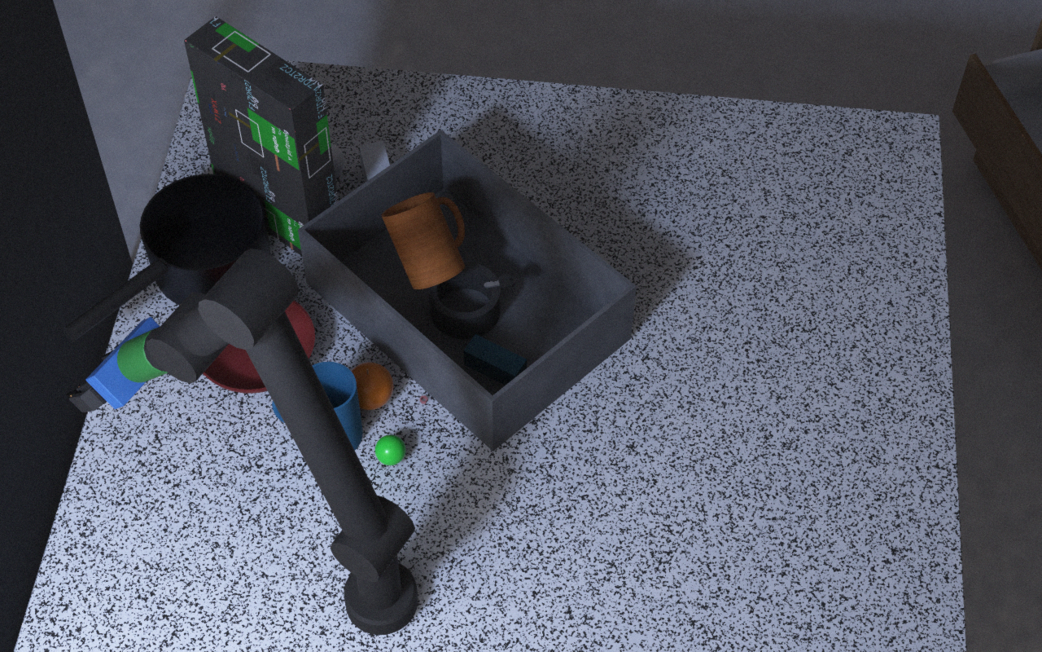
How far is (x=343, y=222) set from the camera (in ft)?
7.501

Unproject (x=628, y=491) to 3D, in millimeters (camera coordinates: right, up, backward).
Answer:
(139, -213, -2134)

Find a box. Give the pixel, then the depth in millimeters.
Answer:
[264,126], 2163 millimeters

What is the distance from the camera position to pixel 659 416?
2200 mm

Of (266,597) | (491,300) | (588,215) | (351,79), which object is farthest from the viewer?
(351,79)

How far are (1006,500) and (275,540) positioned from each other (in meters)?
1.360

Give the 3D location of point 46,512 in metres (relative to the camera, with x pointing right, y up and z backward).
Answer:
(-0.779, -0.306, -2.728)

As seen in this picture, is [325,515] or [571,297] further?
[571,297]

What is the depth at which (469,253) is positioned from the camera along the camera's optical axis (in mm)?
2354

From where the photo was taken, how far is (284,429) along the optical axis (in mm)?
2185

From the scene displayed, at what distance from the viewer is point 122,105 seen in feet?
10.994

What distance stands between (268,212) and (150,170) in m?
1.003

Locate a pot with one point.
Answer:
[188,240]

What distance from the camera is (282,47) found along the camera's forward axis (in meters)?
3.448

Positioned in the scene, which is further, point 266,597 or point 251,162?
point 251,162

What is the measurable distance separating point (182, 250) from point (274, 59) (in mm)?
361

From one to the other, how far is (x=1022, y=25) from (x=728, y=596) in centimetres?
191.7

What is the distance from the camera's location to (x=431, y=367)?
215.5 centimetres

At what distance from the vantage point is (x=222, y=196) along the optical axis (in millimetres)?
2348
